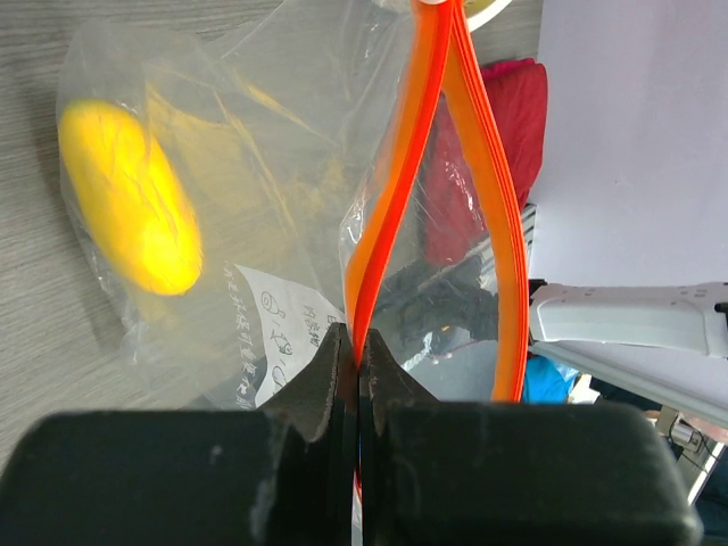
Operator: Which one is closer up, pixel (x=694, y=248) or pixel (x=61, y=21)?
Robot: pixel (x=61, y=21)
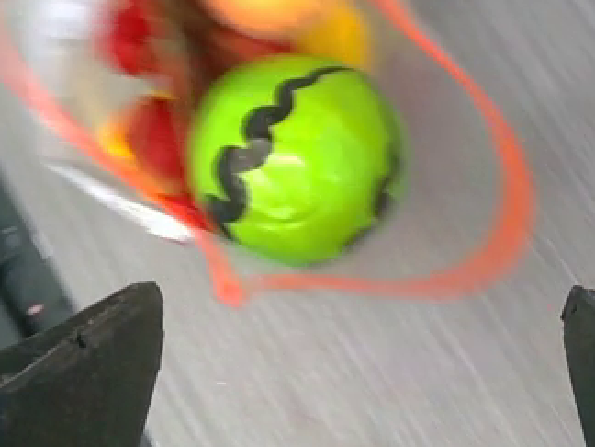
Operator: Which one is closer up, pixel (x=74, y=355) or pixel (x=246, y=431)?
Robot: pixel (x=74, y=355)
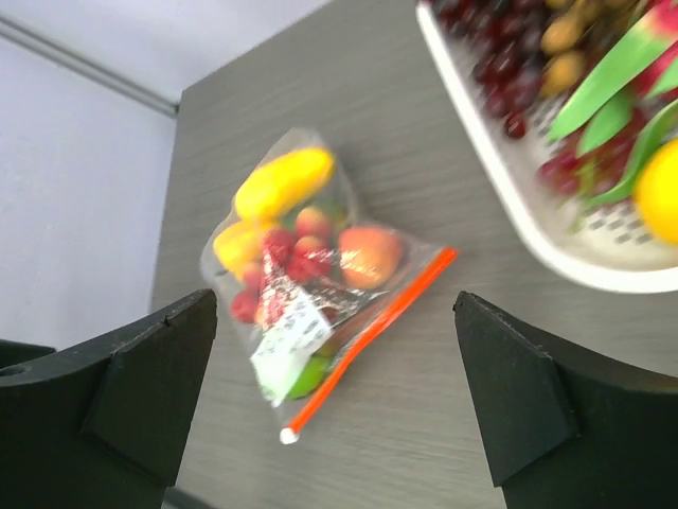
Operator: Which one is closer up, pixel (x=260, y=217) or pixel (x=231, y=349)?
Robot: pixel (x=260, y=217)
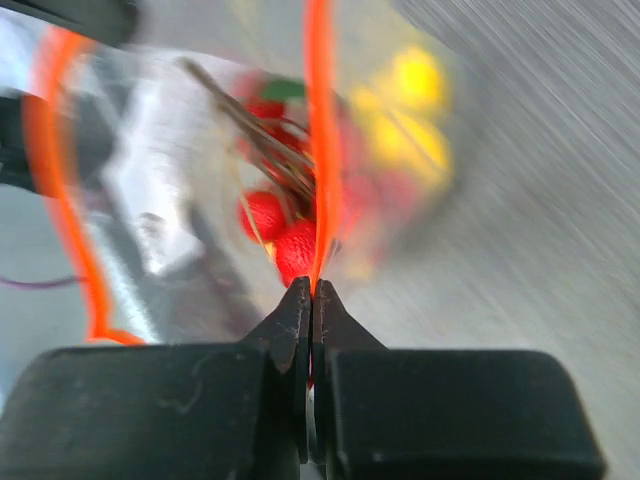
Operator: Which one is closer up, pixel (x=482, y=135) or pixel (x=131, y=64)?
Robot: pixel (x=482, y=135)
